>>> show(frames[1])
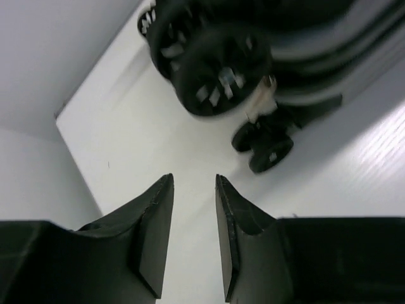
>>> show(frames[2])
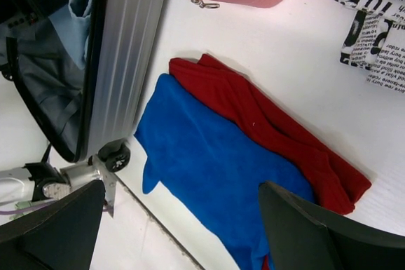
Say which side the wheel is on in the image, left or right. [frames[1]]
Right.

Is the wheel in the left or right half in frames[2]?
Left.

